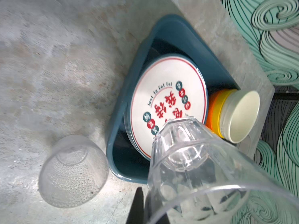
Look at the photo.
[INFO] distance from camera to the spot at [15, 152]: 178 mm.
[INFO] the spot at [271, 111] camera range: 724 mm.
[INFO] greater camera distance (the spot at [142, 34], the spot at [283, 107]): The spot at [283, 107].
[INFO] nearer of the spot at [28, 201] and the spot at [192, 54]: The spot at [28, 201].
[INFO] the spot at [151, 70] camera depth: 233 mm.
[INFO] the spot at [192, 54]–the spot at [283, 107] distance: 724 mm.
